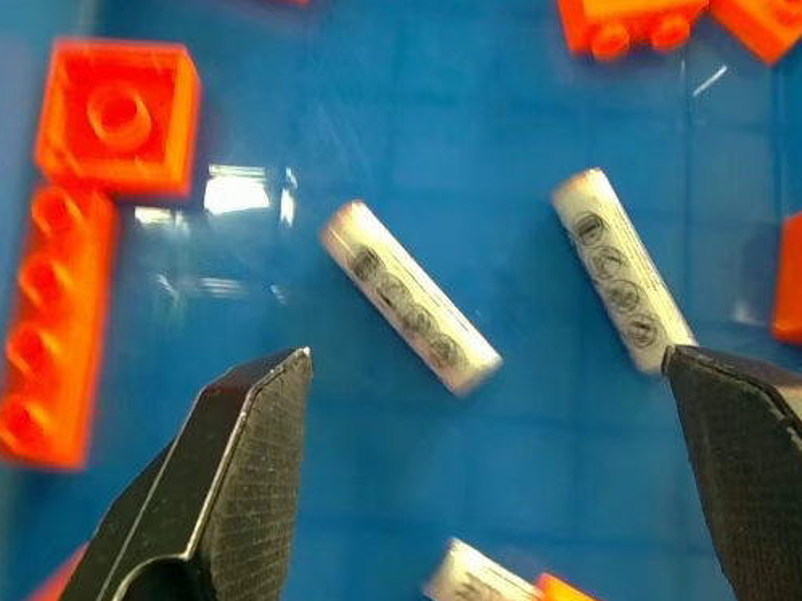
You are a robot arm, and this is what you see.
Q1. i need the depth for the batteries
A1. 144 millimetres.

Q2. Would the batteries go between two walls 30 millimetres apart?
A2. Yes.

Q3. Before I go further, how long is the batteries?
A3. 51 millimetres.

